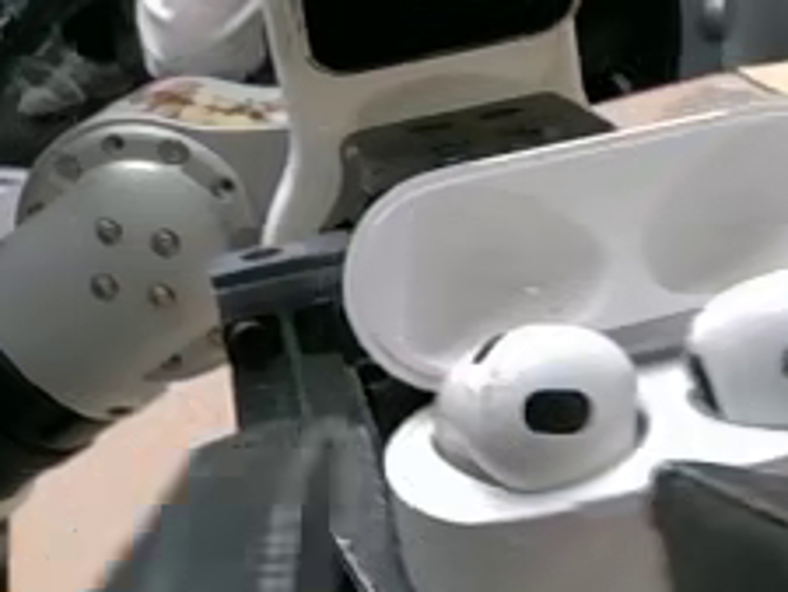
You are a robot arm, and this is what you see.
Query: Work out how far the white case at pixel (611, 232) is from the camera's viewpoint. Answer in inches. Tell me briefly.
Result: Roughly 5 in.
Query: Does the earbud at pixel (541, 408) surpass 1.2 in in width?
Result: No.
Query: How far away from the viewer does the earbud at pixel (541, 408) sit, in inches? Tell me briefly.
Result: Approximately 5 in.
